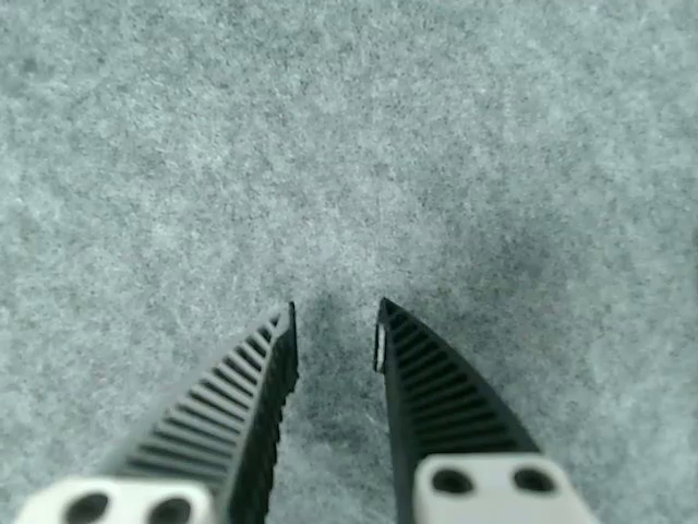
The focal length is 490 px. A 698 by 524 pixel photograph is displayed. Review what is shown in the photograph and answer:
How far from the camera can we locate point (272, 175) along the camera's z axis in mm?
138

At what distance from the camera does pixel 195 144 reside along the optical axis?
13.5 centimetres

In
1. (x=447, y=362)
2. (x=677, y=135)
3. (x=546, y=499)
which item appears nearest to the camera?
(x=546, y=499)

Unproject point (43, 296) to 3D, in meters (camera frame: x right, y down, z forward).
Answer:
(-0.078, 0.010, 0.131)

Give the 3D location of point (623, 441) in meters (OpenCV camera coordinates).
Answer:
(0.089, 0.058, 0.156)

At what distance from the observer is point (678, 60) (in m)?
0.152

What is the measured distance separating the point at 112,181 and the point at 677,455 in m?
0.191

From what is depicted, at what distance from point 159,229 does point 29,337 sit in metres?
0.044

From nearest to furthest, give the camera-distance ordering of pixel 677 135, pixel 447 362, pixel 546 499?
1. pixel 546 499
2. pixel 447 362
3. pixel 677 135

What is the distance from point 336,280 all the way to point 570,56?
97 mm

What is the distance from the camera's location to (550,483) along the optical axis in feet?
0.245

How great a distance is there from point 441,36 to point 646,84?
0.214ft

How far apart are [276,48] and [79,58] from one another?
0.169ft

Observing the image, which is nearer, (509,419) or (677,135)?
(509,419)

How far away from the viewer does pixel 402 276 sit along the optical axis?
145 mm

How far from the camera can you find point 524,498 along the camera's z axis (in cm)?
7.2

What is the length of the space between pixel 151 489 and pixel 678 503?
0.172m

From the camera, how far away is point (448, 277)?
146 millimetres

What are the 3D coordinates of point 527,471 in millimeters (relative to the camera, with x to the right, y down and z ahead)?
(29, 33, 77)

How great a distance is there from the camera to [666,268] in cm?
15.5

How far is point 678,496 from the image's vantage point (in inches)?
6.33

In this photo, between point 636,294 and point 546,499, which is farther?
point 636,294

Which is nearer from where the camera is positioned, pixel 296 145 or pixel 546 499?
pixel 546 499
